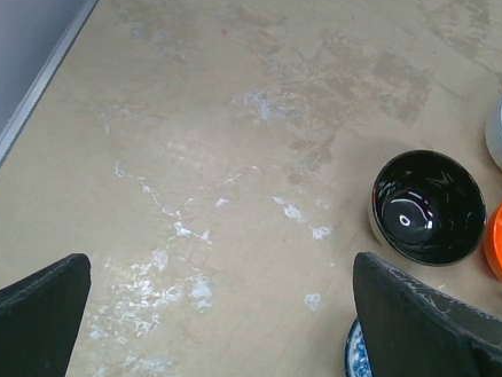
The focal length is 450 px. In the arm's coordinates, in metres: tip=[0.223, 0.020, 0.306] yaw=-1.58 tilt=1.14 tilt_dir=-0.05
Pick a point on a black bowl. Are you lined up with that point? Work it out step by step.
Black bowl: pixel (429, 210)
Where the gripper would land if lowered straight down: (201, 307)
Gap right in the image ≈ 0.229 m
Gap up in the image ≈ 0.096 m
Image right, in the arm's axes = (cos(yaw), sin(yaw)) = (cos(-1.58), sin(-1.58)) = (-0.009, -1.000)
Image up, in the arm's axes = (-sin(yaw), cos(yaw)) = (1.000, -0.009)
Move = gap right × image right + gap up × image up = 0.229 × (-0.009, -1.000) + 0.096 × (1.000, -0.009) = (0.094, -0.230) m
Target = tip + move = (0.223, 0.020) + (0.094, -0.230) = (0.317, -0.210) m
Length of the move = √(0.094² + (-0.230)²) = 0.248 m
Lined up (within 0.02 m)? 0.248 ≥ 0.02, so no
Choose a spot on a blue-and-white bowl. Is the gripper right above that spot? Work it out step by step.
Blue-and-white bowl: pixel (358, 370)
Where the gripper would land if lowered straight down: (201, 307)
Gap right in the image ≈ 0.145 m
Gap up in the image ≈ -0.057 m
Image right, in the arm's axes = (cos(yaw), sin(yaw)) = (cos(-1.58), sin(-1.58)) = (-0.009, -1.000)
Image up, in the arm's axes = (-sin(yaw), cos(yaw)) = (1.000, -0.009)
Move = gap right × image right + gap up × image up = 0.145 × (-0.009, -1.000) + (-0.057) × (1.000, -0.009) = (-0.058, -0.144) m
Target = tip + move = (0.223, 0.020) + (-0.058, -0.144) = (0.165, -0.124) m
Length of the move = √((-0.058)² + (-0.144)²) = 0.155 m
Lined up (within 0.02 m)? 0.155 ≥ 0.02, so no
